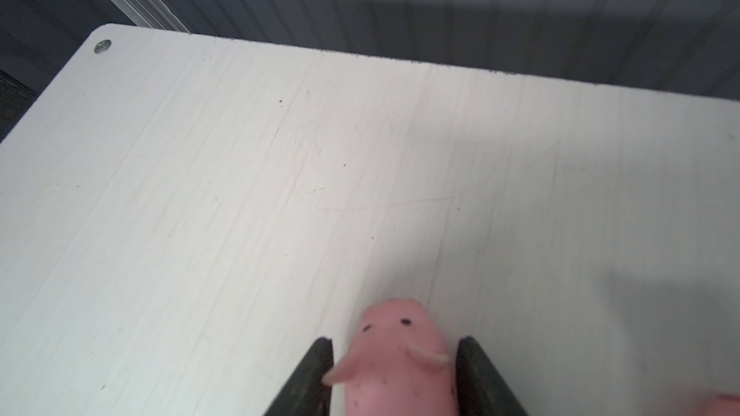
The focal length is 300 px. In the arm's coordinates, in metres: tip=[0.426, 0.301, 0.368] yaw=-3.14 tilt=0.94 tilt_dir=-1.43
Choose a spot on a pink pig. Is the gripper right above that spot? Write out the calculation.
Pink pig: pixel (394, 372)
Where the gripper would land: (392, 354)
Gap right in the picture ~ 0.005 m
Gap up in the picture ~ -0.003 m
Picture right, in the arm's axes = (cos(yaw), sin(yaw)) = (cos(-3.14), sin(-3.14)) = (-1.000, -0.002)
Picture up, in the arm's axes = (-sin(yaw), cos(yaw)) = (0.002, -1.000)
Move = gap right * picture right + gap up * picture up = 0.005 * (-1.000, -0.002) + (-0.003) * (0.002, -1.000) = (-0.005, 0.003) m
Goal = tip + move = (0.426, 0.301) + (-0.005, 0.003) = (0.421, 0.304) m
Distance to move = sqrt((-0.005)**2 + 0.003**2) = 0.006 m
Lined up (within 0.02 m)? 0.006 < 0.02, so yes
